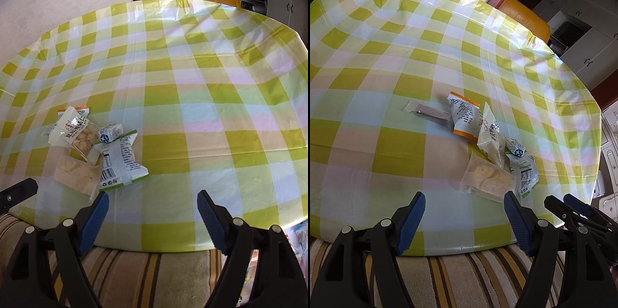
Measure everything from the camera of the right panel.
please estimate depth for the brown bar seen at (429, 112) Roughly 17.4 centimeters from the viewpoint.
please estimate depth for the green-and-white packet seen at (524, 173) Roughly 19.0 centimeters from the viewpoint.
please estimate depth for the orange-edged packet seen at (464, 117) Roughly 16.7 centimeters from the viewpoint.
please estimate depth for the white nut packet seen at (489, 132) Roughly 18.2 centimeters from the viewpoint.
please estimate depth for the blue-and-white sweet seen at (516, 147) Roughly 19.9 centimeters from the viewpoint.
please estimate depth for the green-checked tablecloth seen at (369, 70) Roughly 17.3 centimeters from the viewpoint.
